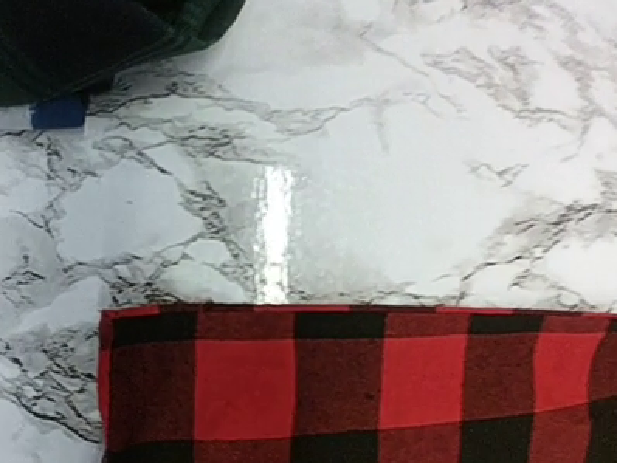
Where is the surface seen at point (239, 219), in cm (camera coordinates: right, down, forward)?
(-2.8, -0.5, 21.0)

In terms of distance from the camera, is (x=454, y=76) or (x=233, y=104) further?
(x=454, y=76)

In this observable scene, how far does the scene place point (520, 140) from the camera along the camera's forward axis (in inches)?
9.73

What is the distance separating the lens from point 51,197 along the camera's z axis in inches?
7.61

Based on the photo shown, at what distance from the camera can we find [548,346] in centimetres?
23.0

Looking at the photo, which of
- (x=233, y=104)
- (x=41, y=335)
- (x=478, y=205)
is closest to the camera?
(x=41, y=335)

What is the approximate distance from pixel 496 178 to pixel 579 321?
0.08m

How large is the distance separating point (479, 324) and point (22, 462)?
204 mm

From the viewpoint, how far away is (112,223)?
198 mm

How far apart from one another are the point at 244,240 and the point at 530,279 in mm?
138

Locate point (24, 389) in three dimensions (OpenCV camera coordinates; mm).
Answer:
(-112, 63, 180)

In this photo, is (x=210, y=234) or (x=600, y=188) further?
(x=600, y=188)

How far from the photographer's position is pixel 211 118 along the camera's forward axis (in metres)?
0.21

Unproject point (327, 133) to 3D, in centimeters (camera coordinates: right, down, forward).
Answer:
(0.9, -4.2, 22.4)

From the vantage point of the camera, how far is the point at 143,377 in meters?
0.18

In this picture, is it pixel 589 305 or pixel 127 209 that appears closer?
pixel 127 209

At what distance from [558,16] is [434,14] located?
89 mm

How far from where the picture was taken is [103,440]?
185mm

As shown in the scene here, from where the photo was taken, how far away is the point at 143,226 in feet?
0.66

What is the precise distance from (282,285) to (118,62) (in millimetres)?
107

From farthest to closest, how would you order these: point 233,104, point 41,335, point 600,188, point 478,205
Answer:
point 600,188
point 478,205
point 233,104
point 41,335

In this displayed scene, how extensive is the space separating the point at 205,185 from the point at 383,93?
0.09m

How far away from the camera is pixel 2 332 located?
0.18 metres
